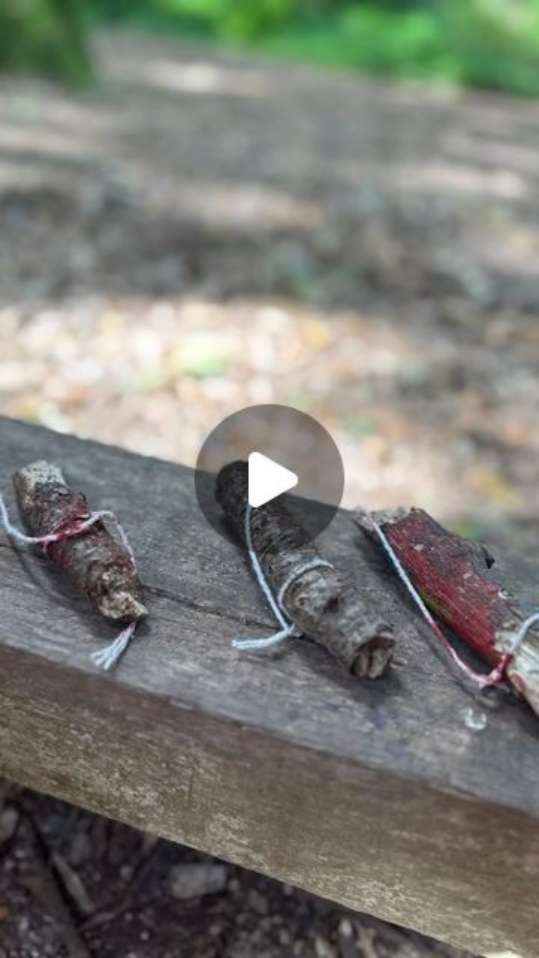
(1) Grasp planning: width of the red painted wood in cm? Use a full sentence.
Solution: Edge to edge, the red painted wood spans 2.6 centimetres.
